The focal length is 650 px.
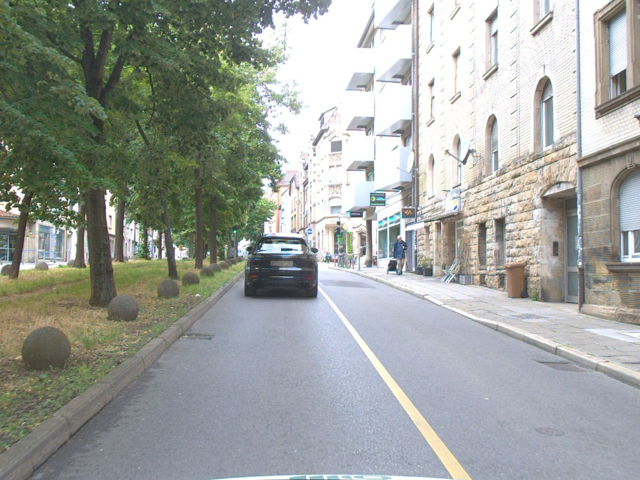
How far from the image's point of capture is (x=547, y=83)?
17.3 m

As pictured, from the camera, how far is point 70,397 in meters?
5.35

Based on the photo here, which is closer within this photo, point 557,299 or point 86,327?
point 86,327

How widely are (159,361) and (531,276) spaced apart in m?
12.3

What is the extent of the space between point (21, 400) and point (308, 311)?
888 cm

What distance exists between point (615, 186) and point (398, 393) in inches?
339

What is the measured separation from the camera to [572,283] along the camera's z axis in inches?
662

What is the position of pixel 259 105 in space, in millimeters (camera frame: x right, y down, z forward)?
(-2037, -4335, 21801)

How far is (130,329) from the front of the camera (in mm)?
9570

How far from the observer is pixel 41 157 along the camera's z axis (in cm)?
996

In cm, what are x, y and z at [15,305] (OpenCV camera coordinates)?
(-578, 118, 1216)

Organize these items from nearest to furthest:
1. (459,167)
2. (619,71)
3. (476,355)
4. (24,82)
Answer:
(476,355) → (24,82) → (619,71) → (459,167)

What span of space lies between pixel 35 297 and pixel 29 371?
808 centimetres

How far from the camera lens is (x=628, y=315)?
12421 mm

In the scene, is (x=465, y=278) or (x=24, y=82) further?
(x=465, y=278)

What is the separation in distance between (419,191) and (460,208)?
332 inches

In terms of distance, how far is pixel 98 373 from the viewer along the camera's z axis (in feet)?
21.0

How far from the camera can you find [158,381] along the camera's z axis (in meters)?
6.94

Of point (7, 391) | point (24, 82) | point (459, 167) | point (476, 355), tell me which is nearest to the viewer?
point (7, 391)

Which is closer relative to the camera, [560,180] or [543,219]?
[560,180]

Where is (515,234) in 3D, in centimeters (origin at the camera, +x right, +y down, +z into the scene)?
(566, -16, 1878)

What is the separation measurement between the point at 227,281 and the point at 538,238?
9.28 m

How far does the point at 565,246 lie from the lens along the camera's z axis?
1644 centimetres
